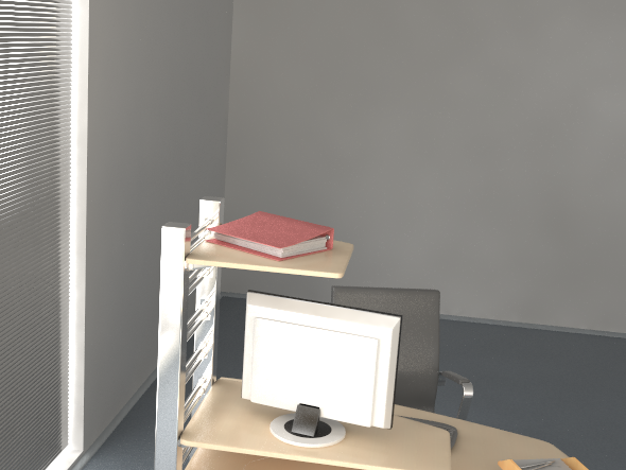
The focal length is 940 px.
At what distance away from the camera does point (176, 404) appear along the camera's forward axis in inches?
114

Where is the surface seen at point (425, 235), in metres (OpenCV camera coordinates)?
(0.87, 0.00, 7.33)

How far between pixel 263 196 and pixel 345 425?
4.44 meters

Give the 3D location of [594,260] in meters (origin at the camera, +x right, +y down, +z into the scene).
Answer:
(2.11, 0.19, 7.21)

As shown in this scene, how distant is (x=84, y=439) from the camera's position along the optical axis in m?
4.62

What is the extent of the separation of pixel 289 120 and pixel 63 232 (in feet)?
10.7

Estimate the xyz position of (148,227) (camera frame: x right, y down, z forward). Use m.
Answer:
(-0.96, -0.04, 5.40)

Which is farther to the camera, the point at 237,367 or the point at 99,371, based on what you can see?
the point at 237,367

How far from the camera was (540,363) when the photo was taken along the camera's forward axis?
657 centimetres

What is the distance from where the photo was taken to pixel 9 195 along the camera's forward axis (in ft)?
12.0

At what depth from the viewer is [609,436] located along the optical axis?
543 centimetres

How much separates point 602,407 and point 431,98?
258 cm

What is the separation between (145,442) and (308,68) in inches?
134

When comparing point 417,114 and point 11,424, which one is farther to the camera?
point 417,114

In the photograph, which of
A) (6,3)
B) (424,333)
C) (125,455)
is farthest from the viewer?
(125,455)

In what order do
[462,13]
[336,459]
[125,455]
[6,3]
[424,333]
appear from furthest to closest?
1. [462,13]
2. [125,455]
3. [424,333]
4. [6,3]
5. [336,459]

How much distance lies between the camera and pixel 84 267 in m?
4.42

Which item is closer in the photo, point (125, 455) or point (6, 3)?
point (6, 3)

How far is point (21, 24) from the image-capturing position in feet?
11.9

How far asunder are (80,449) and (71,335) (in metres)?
0.59

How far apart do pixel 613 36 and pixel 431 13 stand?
4.26 feet

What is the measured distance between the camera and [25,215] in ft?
12.6

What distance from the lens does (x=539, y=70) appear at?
6.97 meters
